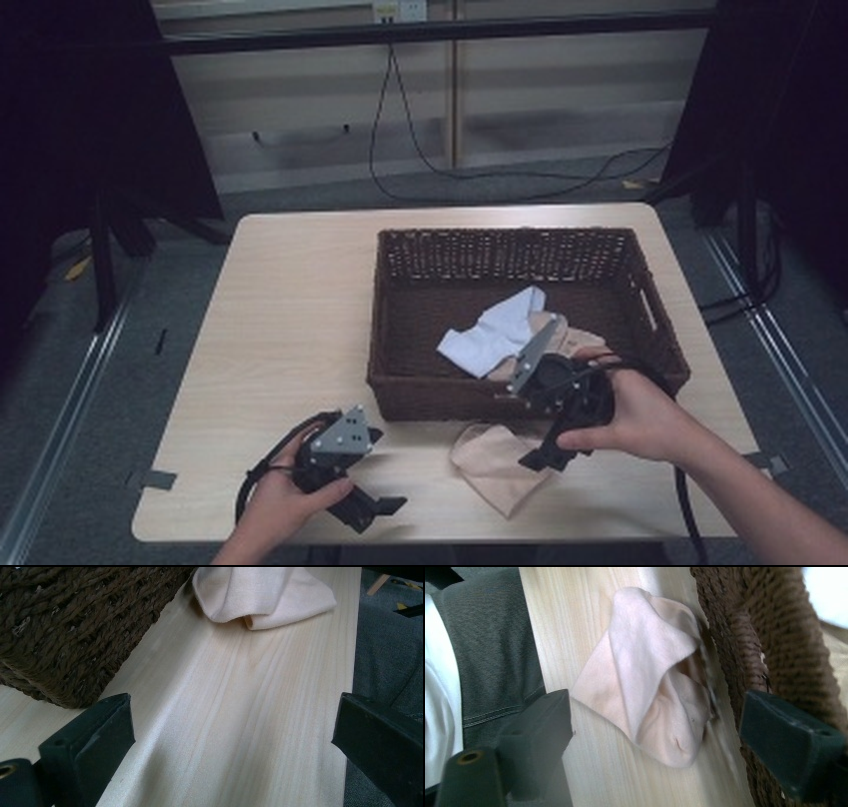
Which has more distance from the camera: pixel <510, 750> or the peach cloth near <650, 697>?
1: pixel <510, 750> 2: the peach cloth near <650, 697>
Answer: 2
how about pixel <675, 735>, is it farther than 40 centimetres from the camera
1: Yes 2: No
Answer: 2
If I'm looking through this camera, how far away is pixel <527, 661>?
1: 63.3 centimetres 2: 29.5 centimetres
Answer: 2
Pixel <435, 720>: more than 60 centimetres from the lens or not?
1: Yes 2: No
Answer: 2
From the camera's point of view, how much farther is pixel <485, 656> than pixel <595, 578>?
1: 3.5 centimetres 2: 7.5 centimetres 3: 0.8 centimetres 4: 1.7 centimetres
Answer: 2
Find the distance between pixel <505, 594> and the camera.
1: 27.5 centimetres 2: 54.2 centimetres
Answer: 1
Tell me how far it is between pixel <510, 750> and the peach cloth near <650, 697>.
1: 4.3 centimetres 2: 8.2 centimetres
Answer: 2
What distance separates pixel <675, 735> from pixel <485, 656>?
1: 25.9 centimetres 2: 56.8 centimetres 3: 11.8 centimetres
Answer: 1
